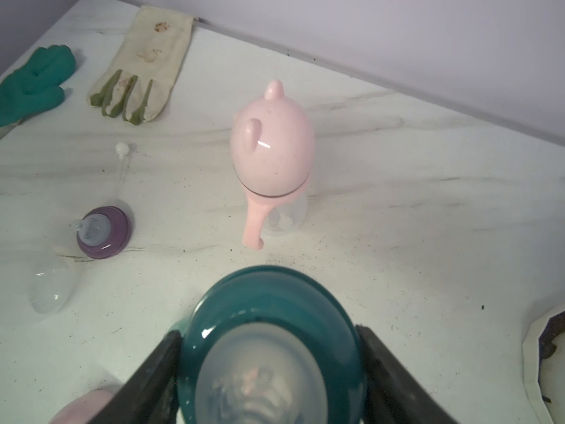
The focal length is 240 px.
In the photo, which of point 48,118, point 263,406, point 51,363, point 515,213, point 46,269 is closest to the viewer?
point 263,406

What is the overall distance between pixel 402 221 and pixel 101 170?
0.449m

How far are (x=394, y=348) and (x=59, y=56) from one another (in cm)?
68.4

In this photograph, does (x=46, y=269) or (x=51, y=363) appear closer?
(x=51, y=363)

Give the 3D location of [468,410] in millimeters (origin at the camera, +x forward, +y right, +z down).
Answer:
(263, 191, 192)

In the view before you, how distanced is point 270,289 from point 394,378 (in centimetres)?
4.3

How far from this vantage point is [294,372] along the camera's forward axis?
69 mm

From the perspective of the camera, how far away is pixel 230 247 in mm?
315

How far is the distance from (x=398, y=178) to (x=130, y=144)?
41.5 cm

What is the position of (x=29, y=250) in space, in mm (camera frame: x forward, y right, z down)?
(312, -357, 51)

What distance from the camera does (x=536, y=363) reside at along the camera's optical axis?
265mm

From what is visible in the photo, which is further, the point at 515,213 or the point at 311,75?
the point at 311,75

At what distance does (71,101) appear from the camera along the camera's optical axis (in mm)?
398

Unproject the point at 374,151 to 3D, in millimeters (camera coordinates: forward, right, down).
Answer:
(363, 136, -84)

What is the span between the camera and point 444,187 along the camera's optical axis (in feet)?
1.132

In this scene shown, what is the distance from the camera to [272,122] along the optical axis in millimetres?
158

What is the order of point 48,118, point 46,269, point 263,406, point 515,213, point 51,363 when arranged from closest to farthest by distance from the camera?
point 263,406 → point 51,363 → point 46,269 → point 515,213 → point 48,118

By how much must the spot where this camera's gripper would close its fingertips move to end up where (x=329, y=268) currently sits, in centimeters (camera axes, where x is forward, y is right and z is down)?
(21.2, 6.5, 1.8)

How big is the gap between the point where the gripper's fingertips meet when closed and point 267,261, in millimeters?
215

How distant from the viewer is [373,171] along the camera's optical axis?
0.353 metres

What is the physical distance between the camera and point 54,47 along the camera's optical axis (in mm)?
409

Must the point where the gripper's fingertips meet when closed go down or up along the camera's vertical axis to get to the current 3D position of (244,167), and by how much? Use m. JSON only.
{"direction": "up", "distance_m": 0.080}

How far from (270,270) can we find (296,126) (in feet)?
0.358

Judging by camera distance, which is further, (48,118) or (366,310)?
(48,118)

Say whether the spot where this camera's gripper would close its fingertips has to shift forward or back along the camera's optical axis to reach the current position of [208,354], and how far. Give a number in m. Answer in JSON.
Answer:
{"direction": "back", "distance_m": 0.023}

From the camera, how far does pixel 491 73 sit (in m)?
0.354

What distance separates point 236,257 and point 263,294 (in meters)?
0.241
